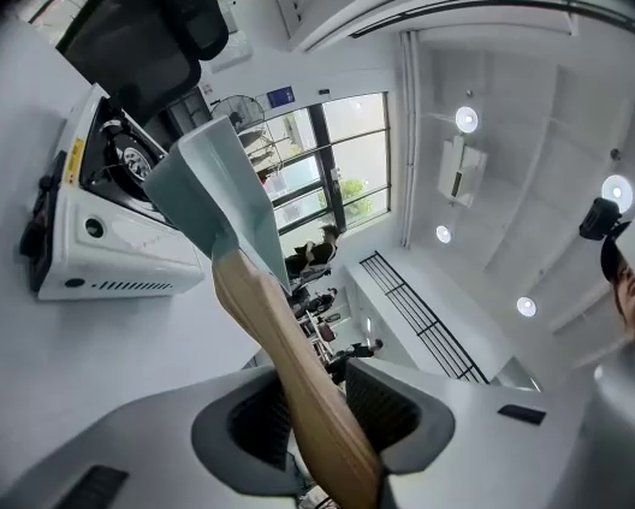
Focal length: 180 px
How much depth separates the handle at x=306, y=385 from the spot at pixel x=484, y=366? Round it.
About 2.7 m.
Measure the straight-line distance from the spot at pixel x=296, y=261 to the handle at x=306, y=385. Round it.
About 2.0 m.
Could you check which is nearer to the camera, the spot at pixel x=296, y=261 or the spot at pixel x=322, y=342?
The spot at pixel x=296, y=261.
